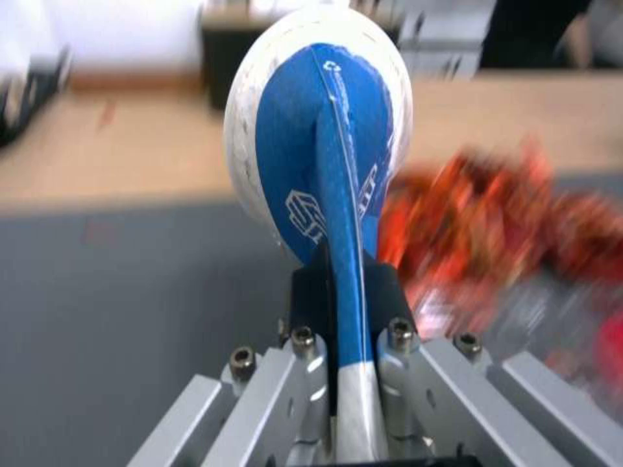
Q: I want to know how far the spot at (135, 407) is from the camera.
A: 0.152 m
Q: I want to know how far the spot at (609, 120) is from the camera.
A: 0.443 m
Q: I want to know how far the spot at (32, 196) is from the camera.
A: 0.252 m
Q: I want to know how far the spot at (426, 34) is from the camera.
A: 2.491 m
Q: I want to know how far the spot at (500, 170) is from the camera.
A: 0.265 m
